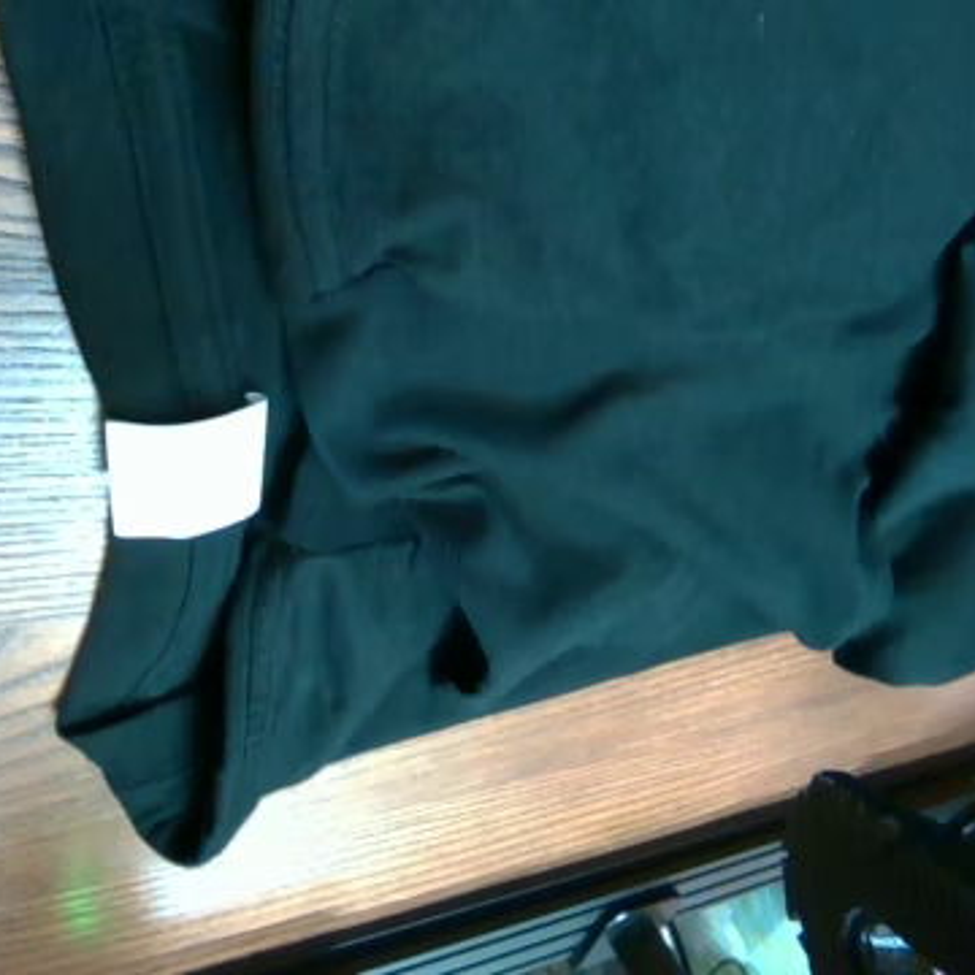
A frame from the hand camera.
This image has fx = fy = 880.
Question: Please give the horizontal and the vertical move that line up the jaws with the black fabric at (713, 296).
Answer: Right: 7.3 cm; up: 2.7 cm

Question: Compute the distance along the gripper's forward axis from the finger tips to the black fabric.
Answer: ~11.7 cm

